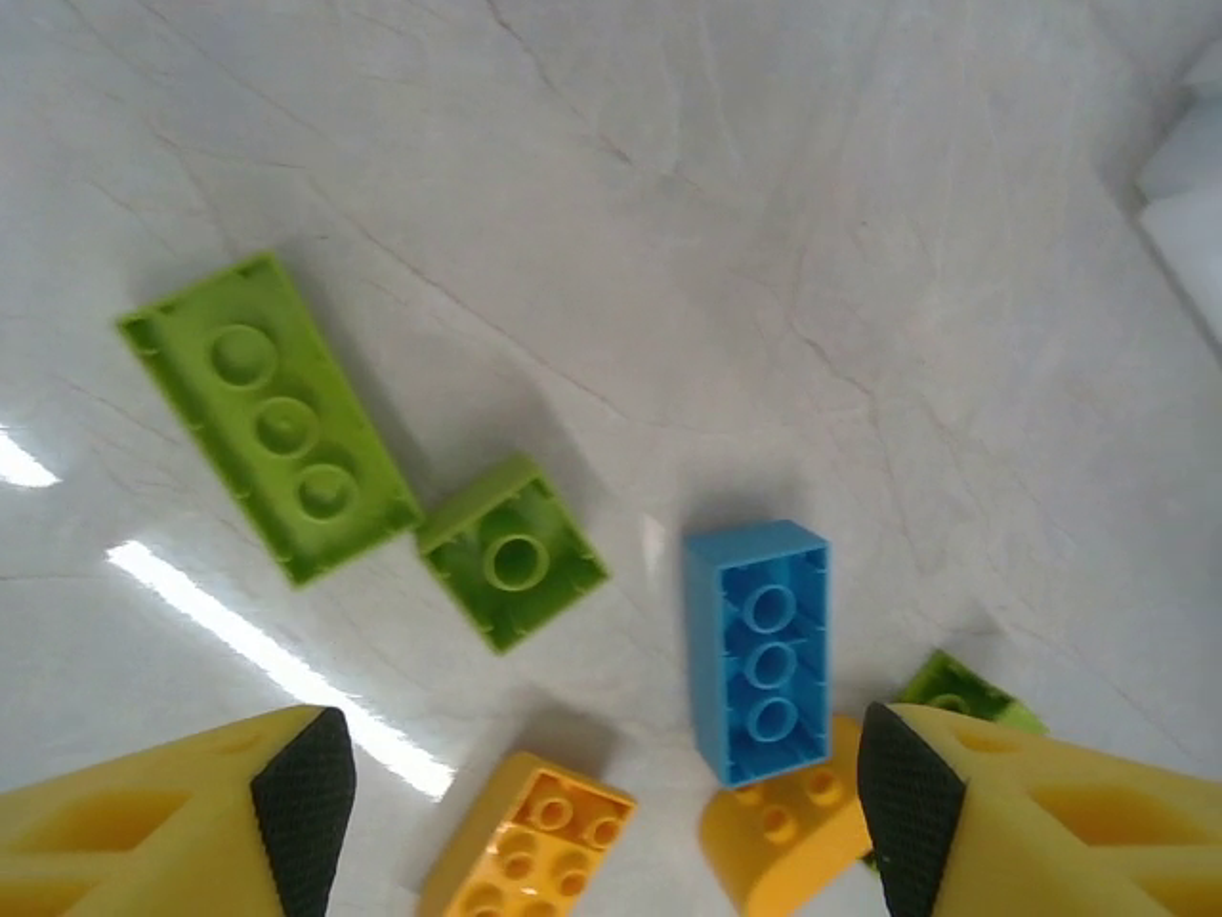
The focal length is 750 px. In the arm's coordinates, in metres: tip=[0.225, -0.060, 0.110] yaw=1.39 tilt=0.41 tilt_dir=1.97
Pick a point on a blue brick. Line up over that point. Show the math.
Blue brick: at (762, 627)
Going straight down, the gripper lands at: (484, 550)
Gap right in the image ≈ 0.067 m
Gap up in the image ≈ -0.027 m
Image right, in the arm's axes = (cos(yaw), sin(yaw)) = (cos(1.39), sin(1.39)) = (0.180, 0.984)
Image up, in the arm's axes = (-sin(yaw), cos(yaw)) = (-0.984, 0.180)
Move = gap right × image right + gap up × image up = 0.067 × (0.180, 0.984) + (-0.027) × (-0.984, 0.180) = (0.039, 0.061) m
Target = tip + move = (0.225, -0.060) + (0.039, 0.061) = (0.264, 0.001) m
Length of the move = √(0.039² + 0.061²) = 0.072 m
Lined up before moving (within 0.02 m)? 0.072 ≥ 0.02, so no
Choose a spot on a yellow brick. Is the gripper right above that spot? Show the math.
Yellow brick: at (537, 856)
Going straight down, the gripper lands at: (484, 550)
Gap right in the image ≈ 0.009 m
Gap up in the image ≈ -0.080 m
Image right, in the arm's axes = (cos(yaw), sin(yaw)) = (cos(1.39), sin(1.39)) = (0.180, 0.984)
Image up, in the arm's axes = (-sin(yaw), cos(yaw)) = (-0.984, 0.180)
Move = gap right × image right + gap up × image up = 0.009 × (0.180, 0.984) + (-0.080) × (-0.984, 0.180) = (0.080, -0.006) m
Target = tip + move = (0.225, -0.060) + (0.080, -0.006) = (0.305, -0.066) m
Length of the move = √(0.080² + (-0.006)²) = 0.080 m
Lined up (within 0.02 m)? 0.080 ≥ 0.02, so no
